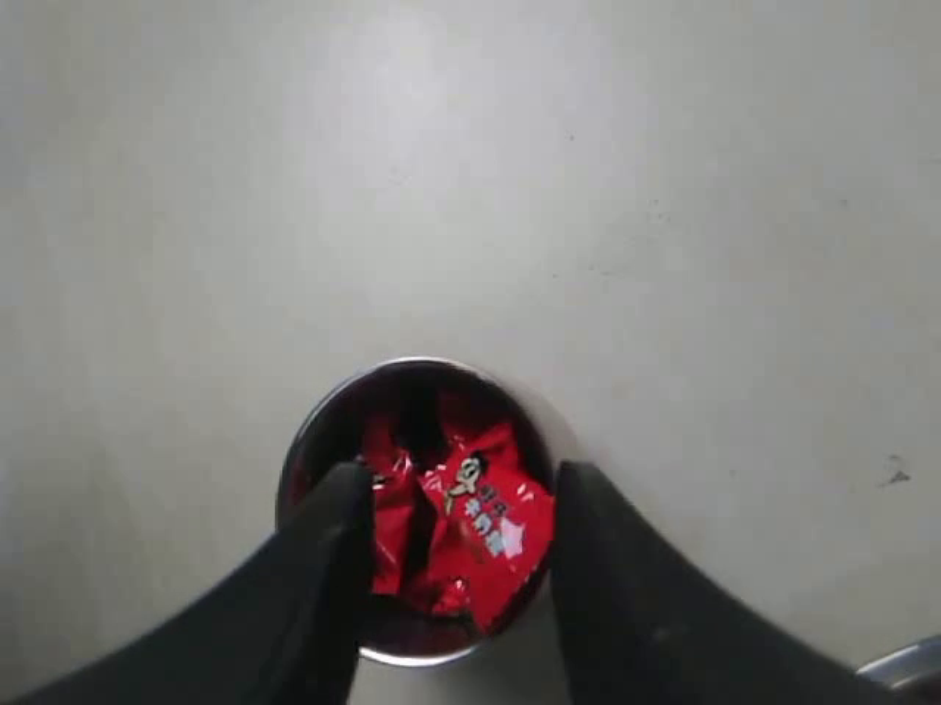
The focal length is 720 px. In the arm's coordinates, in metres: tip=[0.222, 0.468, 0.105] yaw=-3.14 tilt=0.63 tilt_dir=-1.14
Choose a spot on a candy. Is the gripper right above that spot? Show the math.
Candy: at (488, 533)
Where the gripper would land: (522, 504)
Offset right in the image ≈ -0.008 m
Offset up in the image ≈ -0.007 m
Image right, in the arm's axes = (cos(yaw), sin(yaw)) = (cos(-3.14), sin(-3.14)) = (-1.000, -0.002)
Image up, in the arm's axes = (-sin(yaw), cos(yaw)) = (0.002, -1.000)
Move = offset right × image right + offset up × image up = -0.008 × (-1.000, -0.002) + (-0.007) × (0.002, -1.000) = (0.008, 0.007) m
Goal = tip + move = (0.222, 0.468) + (0.008, 0.007) = (0.230, 0.475) m
Length of the move = √(0.008² + 0.007²) = 0.011 m
Lined up (within 0.02 m)? 0.011 < 0.02, so yes
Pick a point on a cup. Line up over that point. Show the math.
Cup: at (413, 366)
Where the gripper would land: (522, 504)
Offset right in the image ≈ -0.025 m
Offset up in the image ≈ 0.031 m
Image right, in the arm's axes = (cos(yaw), sin(yaw)) = (cos(-3.14), sin(-3.14)) = (-1.000, -0.002)
Image up, in the arm's axes = (-sin(yaw), cos(yaw)) = (0.002, -1.000)
Move = offset right × image right + offset up × image up = -0.025 × (-1.000, -0.002) + 0.031 × (0.002, -1.000) = (0.025, -0.031) m
Goal = tip + move = (0.222, 0.468) + (0.025, -0.031) = (0.247, 0.437) m
Length of the move = √(0.025² + (-0.031)²) = 0.040 m
Already lined up (within 0.02 m)? 0.040 ≥ 0.02, so no
